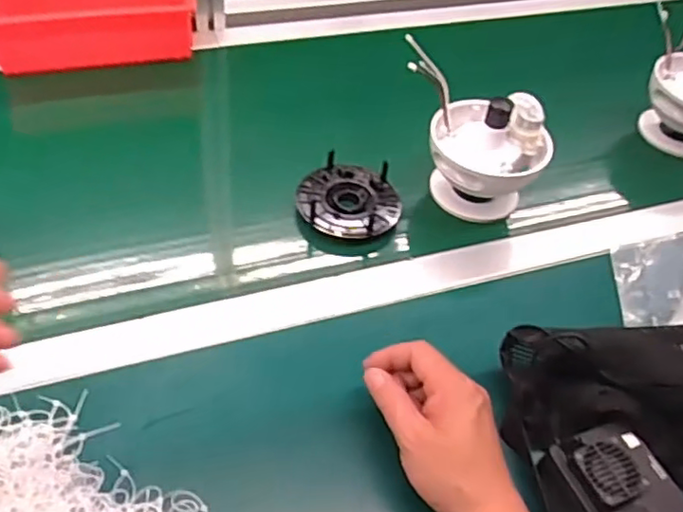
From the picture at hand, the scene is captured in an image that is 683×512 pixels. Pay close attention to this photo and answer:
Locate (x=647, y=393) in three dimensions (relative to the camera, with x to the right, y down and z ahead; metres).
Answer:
(0.215, 0.097, 0.443)

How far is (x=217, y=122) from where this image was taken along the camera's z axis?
3.027ft

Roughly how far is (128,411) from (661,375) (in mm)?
384

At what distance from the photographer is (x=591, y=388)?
1.469 ft

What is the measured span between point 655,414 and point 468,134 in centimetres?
29.5

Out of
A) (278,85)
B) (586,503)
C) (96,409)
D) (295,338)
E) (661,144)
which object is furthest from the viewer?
(278,85)

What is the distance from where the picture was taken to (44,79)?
736 millimetres

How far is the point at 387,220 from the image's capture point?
59.7cm

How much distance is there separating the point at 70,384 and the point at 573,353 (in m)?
0.376

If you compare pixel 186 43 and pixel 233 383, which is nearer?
pixel 233 383

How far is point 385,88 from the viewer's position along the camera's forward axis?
0.997 meters

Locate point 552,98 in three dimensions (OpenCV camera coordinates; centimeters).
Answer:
(26.5, -19.9, 79.0)

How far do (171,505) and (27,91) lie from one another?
551 mm

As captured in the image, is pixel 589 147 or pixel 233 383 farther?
pixel 589 147

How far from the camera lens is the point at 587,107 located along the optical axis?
0.760 meters

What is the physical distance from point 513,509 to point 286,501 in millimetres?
152

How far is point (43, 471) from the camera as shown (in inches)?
16.27

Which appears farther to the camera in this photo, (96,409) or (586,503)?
(96,409)

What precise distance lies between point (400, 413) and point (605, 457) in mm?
143

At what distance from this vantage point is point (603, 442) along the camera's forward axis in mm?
432

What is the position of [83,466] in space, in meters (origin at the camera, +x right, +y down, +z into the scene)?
(-0.178, 0.145, 0.425)

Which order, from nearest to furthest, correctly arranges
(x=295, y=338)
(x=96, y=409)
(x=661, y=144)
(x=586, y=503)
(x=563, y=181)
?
(x=586, y=503) → (x=96, y=409) → (x=295, y=338) → (x=661, y=144) → (x=563, y=181)

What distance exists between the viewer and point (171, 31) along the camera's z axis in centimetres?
73.3
